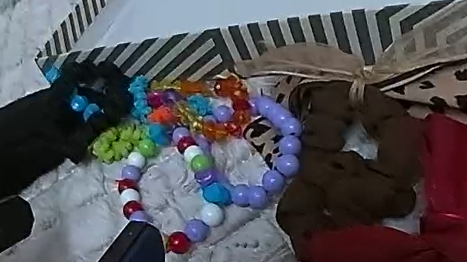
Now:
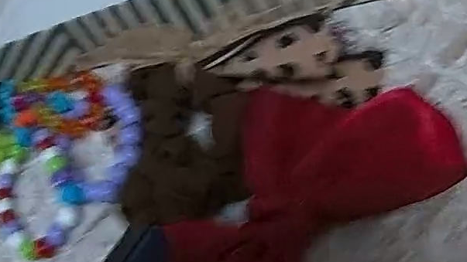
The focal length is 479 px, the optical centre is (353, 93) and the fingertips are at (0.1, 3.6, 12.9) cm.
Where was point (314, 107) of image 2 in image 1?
out of view
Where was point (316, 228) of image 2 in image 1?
out of view
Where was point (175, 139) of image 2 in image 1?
[340, 153]
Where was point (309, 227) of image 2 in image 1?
out of view
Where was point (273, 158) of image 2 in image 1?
[452, 179]
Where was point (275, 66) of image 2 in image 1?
[451, 97]
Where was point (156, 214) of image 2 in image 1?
[322, 221]
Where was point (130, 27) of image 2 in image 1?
[290, 43]
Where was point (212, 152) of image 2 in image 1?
[381, 169]
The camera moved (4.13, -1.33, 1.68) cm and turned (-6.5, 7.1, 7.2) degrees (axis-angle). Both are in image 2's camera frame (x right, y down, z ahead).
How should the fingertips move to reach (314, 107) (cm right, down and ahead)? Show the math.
Match in image 1: out of view, so can't triangulate
Depth ≈ 16.7 cm
Right of the camera = (x - centre x) · depth / focal length = (314 - 353) · 16.7 / 479 = -1.4 cm
Down from the camera = (y - centre y) · depth / focal length = (107 - 93) · 16.7 / 479 = 0.5 cm
From the fingertips = (right, down, depth) - fingertips = (-1.4, 0.5, 16.7) - (0.1, 3.6, 12.9) = (-1.5, -3.1, 3.8) cm
Would closing now pinch that exact spot? no
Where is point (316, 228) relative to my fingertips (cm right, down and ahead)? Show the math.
Match in image 1: out of view, so can't triangulate
Depth ≈ 13.9 cm
Right of the camera = (x - centre x) · depth / focal length = (316 - 353) · 13.9 / 479 = -1.1 cm
Down from the camera = (y - centre y) · depth / focal length = (228 - 93) · 13.9 / 479 = 3.9 cm
From the fingertips = (right, down, depth) - fingertips = (-1.1, 3.9, 13.9) - (0.1, 3.6, 12.9) = (-1.2, 0.3, 1.0) cm
Would closing now pinch that exact spot? maybe
